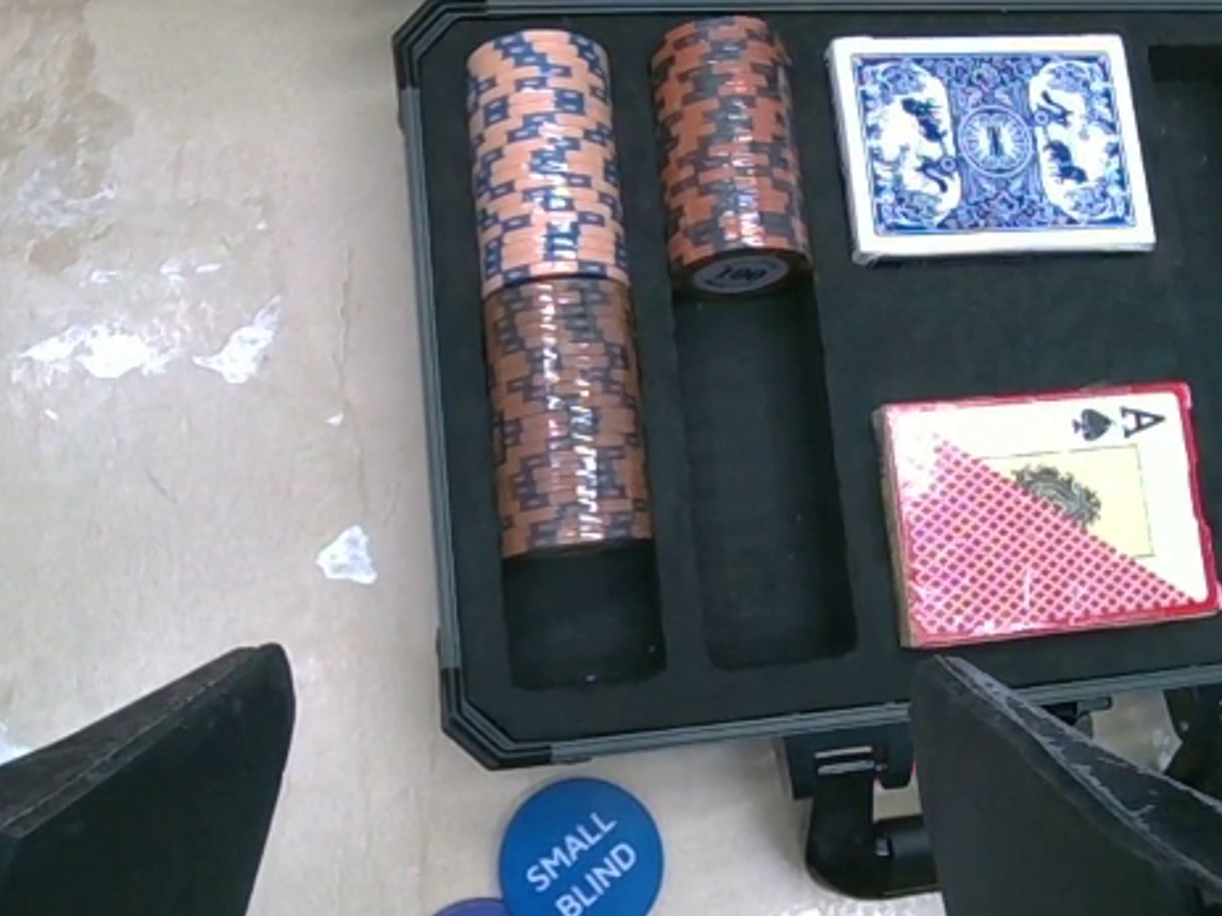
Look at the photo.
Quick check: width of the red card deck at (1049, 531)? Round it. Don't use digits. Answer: six centimetres
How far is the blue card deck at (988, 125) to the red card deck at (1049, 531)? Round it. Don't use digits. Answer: twelve centimetres
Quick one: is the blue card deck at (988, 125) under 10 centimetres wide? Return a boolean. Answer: true
